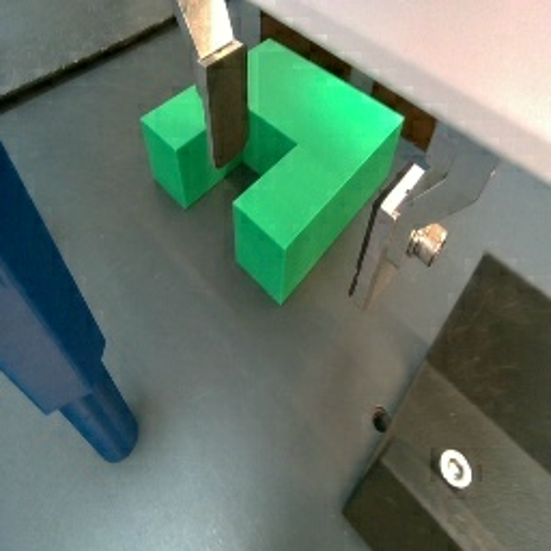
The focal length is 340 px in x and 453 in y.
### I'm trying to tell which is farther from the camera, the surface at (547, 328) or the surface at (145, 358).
The surface at (145, 358)

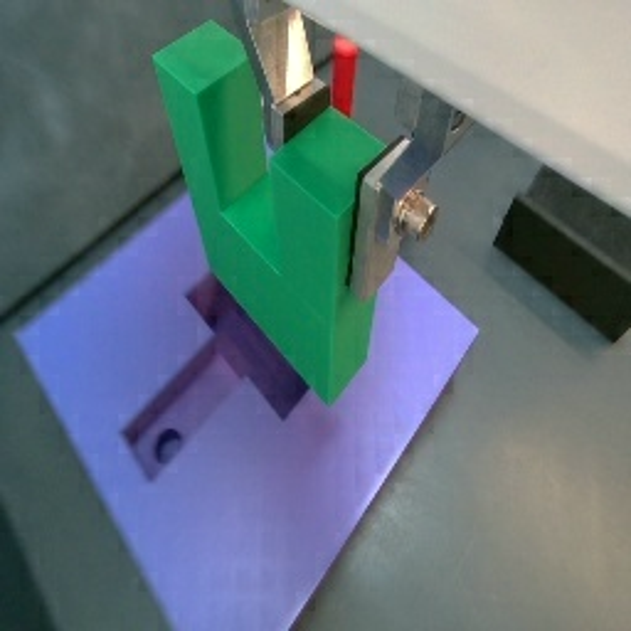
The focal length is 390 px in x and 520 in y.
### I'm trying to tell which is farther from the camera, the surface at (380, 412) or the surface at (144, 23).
The surface at (144, 23)

